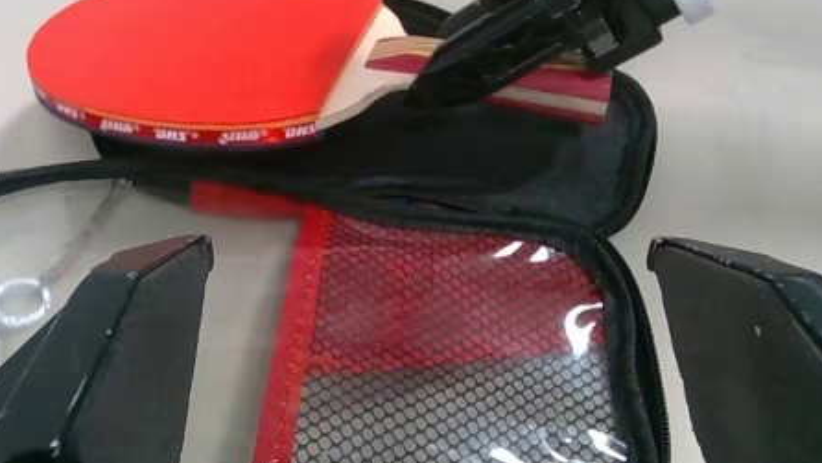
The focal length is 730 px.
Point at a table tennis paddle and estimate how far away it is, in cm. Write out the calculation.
Location: (211, 54)
Endpoints: (28, 59), (424, 59)
Apparent size = 424 - 28 = 396 px
Real size: about 17.3 cm
Depth = focal length * real size / apparent size = 730 * 17.3 / 396 = 31.9 cm
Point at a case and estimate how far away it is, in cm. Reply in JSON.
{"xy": [596, 148], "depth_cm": 31.4}
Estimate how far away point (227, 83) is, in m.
0.302
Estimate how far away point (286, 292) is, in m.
0.265
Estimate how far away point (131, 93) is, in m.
0.295
